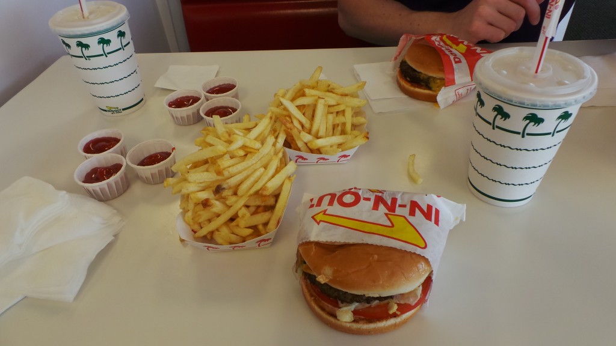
Side to side, the width of the drink cup at (x=522, y=120) is about 7.9 cm.
Side to side, the width of the fries in white tray at (x=234, y=184) is about 10.1 cm.
The real width of the second burger in wrapper at (x=370, y=254) is roughly 11.2 cm.
Judging from the image, the drink cup at (x=522, y=120) is about 13.7 cm long.
